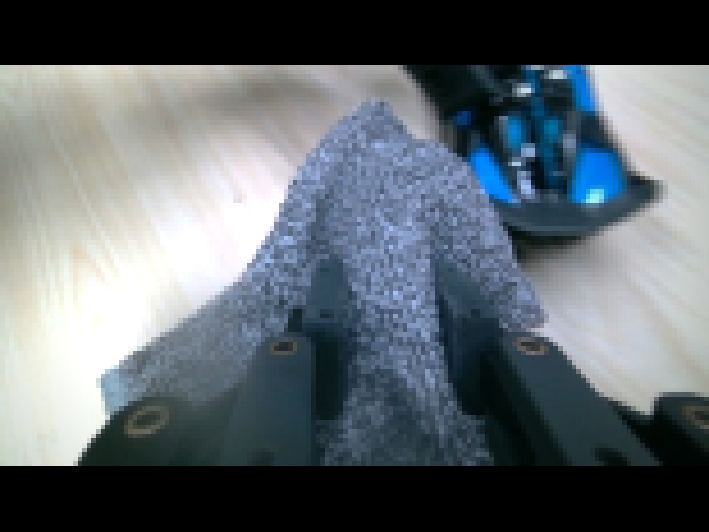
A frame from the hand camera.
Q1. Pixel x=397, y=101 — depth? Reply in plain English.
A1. I'd say 7.8in.

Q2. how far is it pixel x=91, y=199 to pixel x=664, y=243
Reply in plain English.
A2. 10.6in or so.

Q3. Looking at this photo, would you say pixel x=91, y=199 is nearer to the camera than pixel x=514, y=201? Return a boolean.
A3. false

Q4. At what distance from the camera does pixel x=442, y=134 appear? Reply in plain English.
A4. About 7.3in.

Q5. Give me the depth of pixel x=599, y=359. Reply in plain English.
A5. Roughly 5.2in from the viewpoint.

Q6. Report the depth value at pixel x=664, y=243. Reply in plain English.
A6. 5.9in.

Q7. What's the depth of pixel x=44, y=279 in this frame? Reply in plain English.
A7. Around 6.7in.

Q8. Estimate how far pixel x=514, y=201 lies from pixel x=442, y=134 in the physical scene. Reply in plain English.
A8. The distance is about 2.8in.

